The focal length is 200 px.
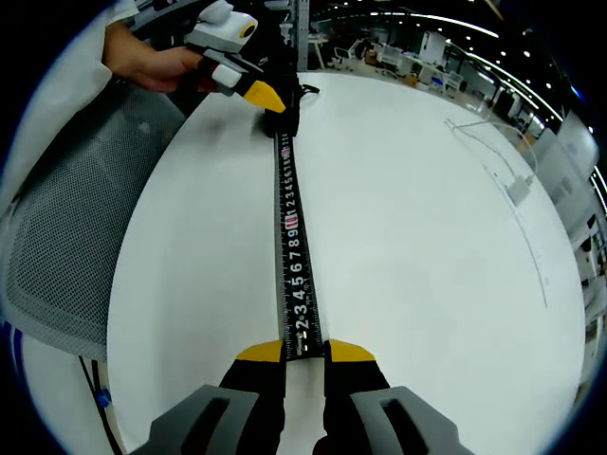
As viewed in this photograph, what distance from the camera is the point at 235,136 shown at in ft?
0.766

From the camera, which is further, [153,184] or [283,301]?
[153,184]

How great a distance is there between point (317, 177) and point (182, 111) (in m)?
0.353

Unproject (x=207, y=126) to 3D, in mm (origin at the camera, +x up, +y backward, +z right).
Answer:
(180, -253, -155)

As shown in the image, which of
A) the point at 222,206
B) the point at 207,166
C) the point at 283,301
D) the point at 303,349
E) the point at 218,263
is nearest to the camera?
the point at 303,349

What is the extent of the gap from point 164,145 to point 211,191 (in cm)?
20.2

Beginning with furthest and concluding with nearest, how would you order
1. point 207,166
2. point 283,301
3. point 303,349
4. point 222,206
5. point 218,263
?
point 207,166
point 222,206
point 218,263
point 283,301
point 303,349

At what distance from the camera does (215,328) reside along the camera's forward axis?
0.128m

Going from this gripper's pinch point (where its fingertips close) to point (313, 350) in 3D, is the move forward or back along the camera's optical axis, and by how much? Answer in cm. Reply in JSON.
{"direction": "back", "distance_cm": 2.0}

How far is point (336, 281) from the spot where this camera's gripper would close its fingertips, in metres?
0.043

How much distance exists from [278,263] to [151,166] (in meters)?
0.274

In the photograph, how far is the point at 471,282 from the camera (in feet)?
0.481

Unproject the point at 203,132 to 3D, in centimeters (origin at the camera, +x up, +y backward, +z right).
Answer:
(16.5, -24.5, -15.5)

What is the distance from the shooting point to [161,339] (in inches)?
4.65

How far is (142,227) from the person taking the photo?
0.544 ft

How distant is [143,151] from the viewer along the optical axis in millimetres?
216

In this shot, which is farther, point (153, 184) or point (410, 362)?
point (153, 184)

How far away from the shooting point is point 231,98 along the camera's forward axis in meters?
0.314

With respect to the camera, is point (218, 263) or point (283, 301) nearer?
point (283, 301)

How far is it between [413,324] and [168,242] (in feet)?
0.738

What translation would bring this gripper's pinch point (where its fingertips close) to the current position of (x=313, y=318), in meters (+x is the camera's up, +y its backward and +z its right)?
(0.013, 0.006, 0.001)

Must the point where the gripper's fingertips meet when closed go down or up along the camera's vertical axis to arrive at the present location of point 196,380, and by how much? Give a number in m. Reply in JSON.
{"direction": "down", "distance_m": 0.043}

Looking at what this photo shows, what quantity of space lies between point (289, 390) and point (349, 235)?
0.130 meters

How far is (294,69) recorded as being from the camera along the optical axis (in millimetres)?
183

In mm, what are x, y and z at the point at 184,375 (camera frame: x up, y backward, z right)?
(-104, -107, -92)

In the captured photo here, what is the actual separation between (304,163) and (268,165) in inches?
1.54

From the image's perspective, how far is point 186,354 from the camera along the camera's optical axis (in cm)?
11.6
